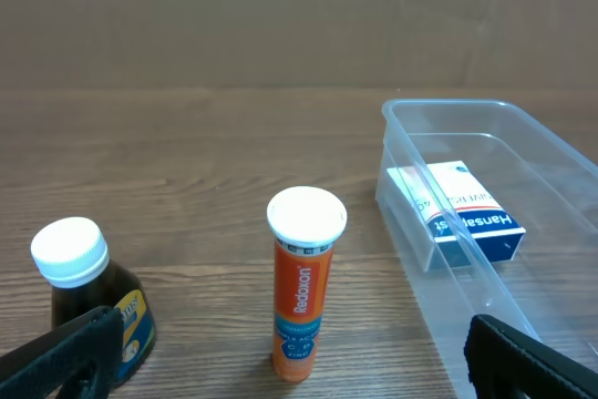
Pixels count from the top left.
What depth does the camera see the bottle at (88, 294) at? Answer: 17.7 cm
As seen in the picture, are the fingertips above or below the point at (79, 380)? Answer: above
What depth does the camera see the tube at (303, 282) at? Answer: 15.4 cm
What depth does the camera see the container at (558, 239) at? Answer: 29.1 cm
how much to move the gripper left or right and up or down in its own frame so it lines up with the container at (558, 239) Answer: 21.7 cm right; 8.5 cm down
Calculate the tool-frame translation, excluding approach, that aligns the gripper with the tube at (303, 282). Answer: 0.5 cm right; 2.7 cm down
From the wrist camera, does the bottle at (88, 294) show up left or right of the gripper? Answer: left
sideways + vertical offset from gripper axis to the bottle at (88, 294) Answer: 10.1 cm left; 4.7 cm down
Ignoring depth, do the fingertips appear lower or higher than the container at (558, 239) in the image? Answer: lower
